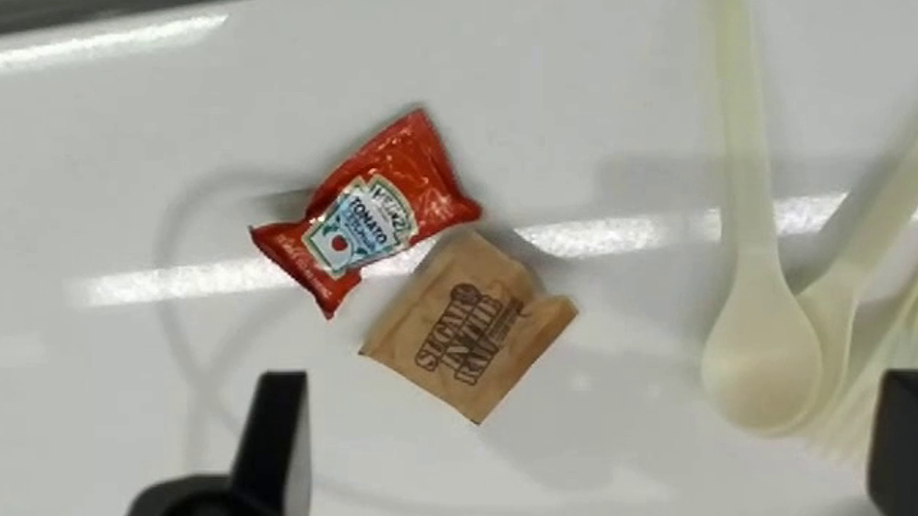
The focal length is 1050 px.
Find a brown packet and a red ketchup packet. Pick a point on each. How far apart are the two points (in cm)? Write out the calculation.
Brown packet: pixel (467, 326), depth ~ 33.8 cm
Red ketchup packet: pixel (390, 201), depth ~ 32.2 cm
Difference across the image ~ 4.6 cm
Depth difference = 33.8 - 32.2 = 1.6 cm
Total distance = sqrt(difference across the image**2 + depth difference**2) = sqrt(4.6**2 + 1.6**2) = 4.9 cm
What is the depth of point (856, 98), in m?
0.300
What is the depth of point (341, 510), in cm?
38.5
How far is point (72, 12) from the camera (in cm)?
32.0
